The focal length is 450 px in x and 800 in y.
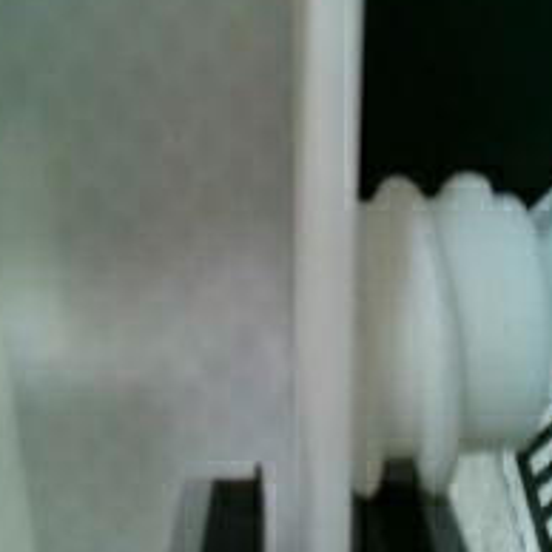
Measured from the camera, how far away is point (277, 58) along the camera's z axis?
0.08 metres

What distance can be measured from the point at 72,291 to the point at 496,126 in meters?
0.09

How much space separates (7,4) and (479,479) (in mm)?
101

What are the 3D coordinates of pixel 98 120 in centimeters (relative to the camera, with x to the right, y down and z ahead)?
(-3.3, -1.6, 8.4)

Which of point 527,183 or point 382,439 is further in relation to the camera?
point 527,183

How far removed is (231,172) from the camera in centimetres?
8.8

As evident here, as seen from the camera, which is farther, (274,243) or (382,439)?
(274,243)

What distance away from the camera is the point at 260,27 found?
3.26 inches

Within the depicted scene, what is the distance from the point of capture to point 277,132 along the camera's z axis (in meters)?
0.09

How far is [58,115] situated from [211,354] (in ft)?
0.13

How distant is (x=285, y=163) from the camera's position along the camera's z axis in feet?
0.28

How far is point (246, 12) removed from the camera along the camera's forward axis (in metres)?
0.08

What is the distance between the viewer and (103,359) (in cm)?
9.2

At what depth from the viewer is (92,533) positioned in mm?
99

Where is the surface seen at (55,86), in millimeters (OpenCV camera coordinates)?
(-40, -20, 83)

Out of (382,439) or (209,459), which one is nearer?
(382,439)

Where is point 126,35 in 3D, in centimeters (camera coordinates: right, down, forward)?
(-2.7, -2.5, 8.2)

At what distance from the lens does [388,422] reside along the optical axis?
5.9 centimetres

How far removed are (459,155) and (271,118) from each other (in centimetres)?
3.7

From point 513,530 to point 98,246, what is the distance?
0.09m
